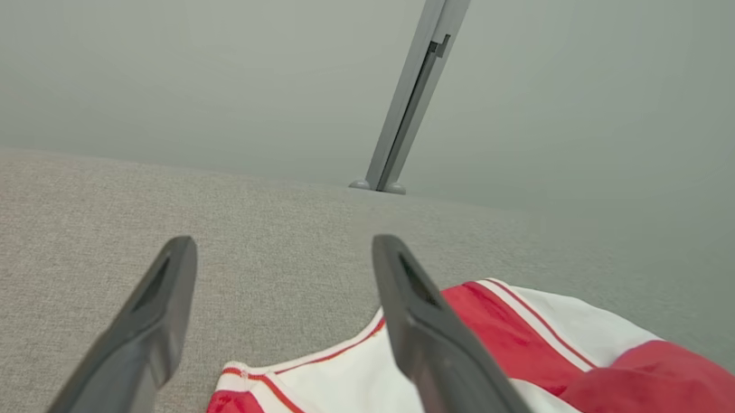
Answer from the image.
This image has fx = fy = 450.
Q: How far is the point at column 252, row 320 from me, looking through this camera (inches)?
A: about 10.5in
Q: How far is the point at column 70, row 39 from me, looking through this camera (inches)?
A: about 20.9in
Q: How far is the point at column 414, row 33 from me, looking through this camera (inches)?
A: about 26.3in
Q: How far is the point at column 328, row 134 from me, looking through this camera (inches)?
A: about 28.4in
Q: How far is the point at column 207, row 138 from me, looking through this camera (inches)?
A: about 26.2in
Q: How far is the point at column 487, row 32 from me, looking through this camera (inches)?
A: about 27.7in
